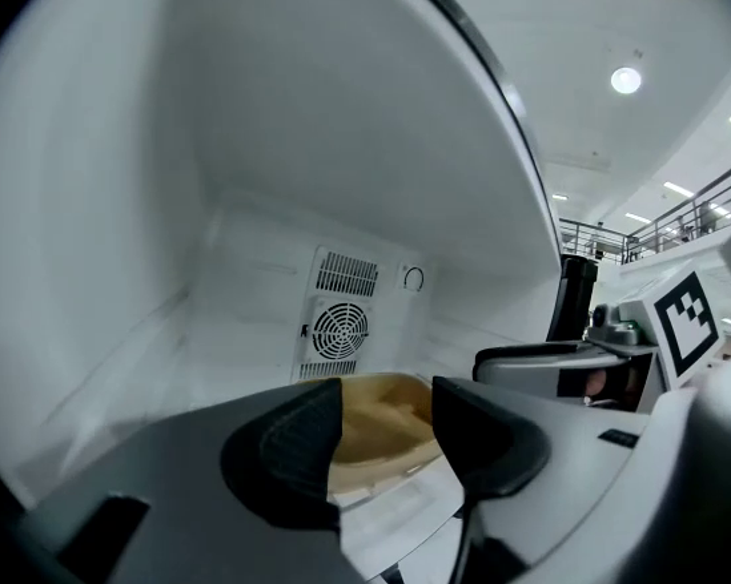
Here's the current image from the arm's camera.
**Where along the depth axis is the surface at column 334, row 170, counting from the camera?**
110 millimetres

**please estimate depth for the surface at column 505, row 165**
63 millimetres

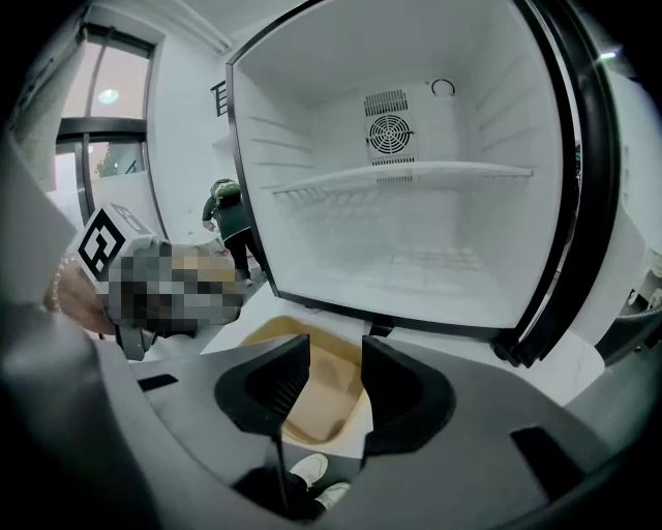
**Where along the depth axis is the open mini fridge at pixel column 414, row 206, counting from the camera?**
300 millimetres

**please estimate depth for the surface at column 373, row 216**
349 millimetres

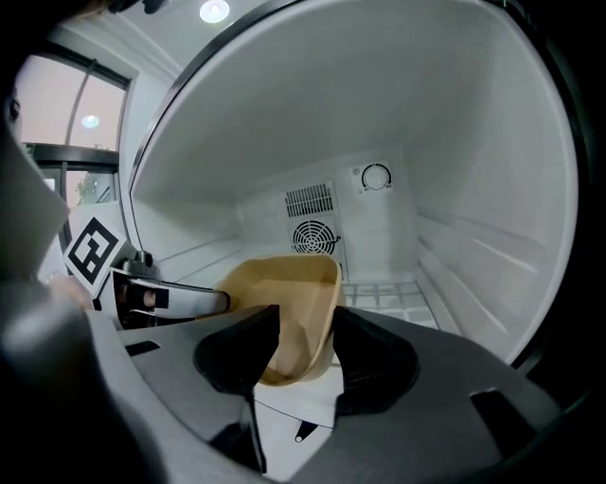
**Where along the depth axis is the container at pixel column 276, row 284, counting from the camera?**
160 millimetres

**please estimate depth for the surface at column 215, row 128**
85 millimetres

